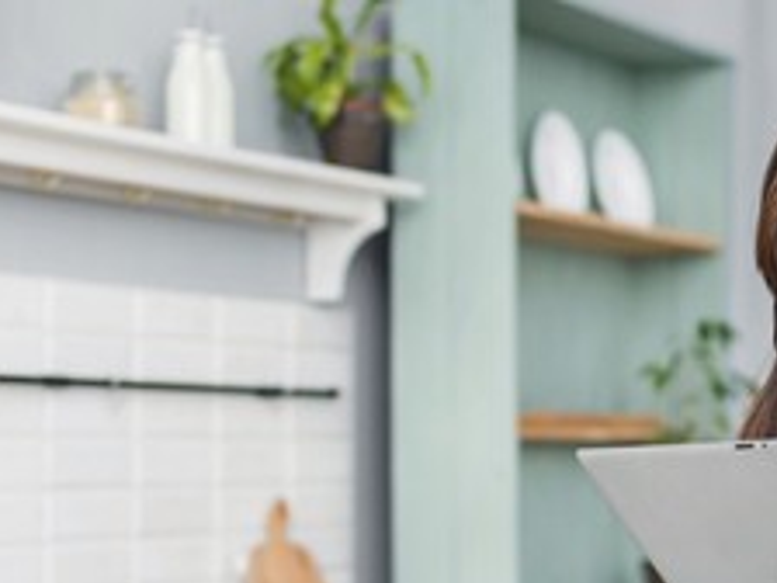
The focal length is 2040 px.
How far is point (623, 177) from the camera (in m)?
3.736
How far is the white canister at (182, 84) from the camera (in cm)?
275.2
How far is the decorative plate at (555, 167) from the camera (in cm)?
356.8
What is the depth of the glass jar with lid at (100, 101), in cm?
261.1
